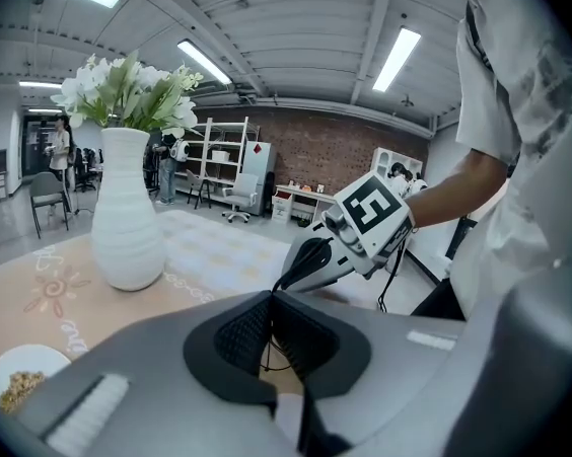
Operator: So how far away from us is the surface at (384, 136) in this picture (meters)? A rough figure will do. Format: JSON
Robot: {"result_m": 2.8}
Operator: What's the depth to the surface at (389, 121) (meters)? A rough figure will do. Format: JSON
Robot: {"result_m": 2.5}
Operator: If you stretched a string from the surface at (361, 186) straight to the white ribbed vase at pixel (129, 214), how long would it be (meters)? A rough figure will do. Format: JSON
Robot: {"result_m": 0.3}
